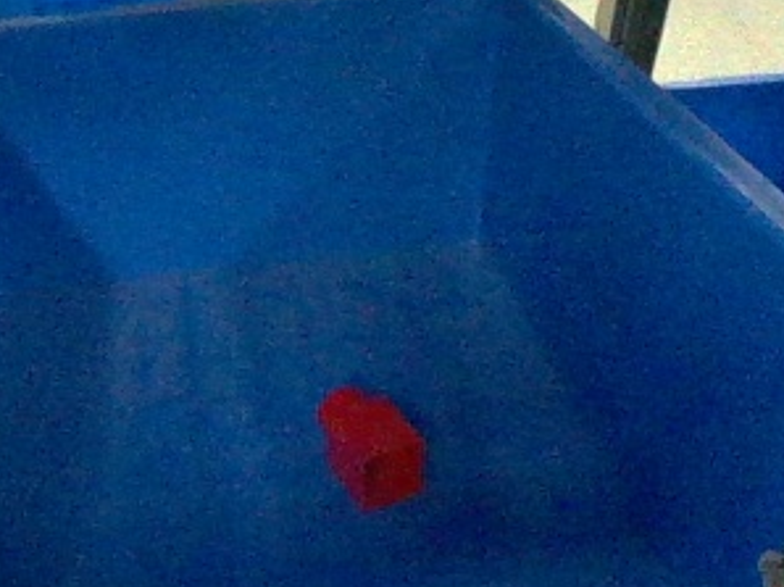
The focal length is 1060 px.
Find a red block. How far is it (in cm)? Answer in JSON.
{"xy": [374, 443], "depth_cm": 47.8}
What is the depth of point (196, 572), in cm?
46.4
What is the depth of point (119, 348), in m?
0.608
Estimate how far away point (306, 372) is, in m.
0.582
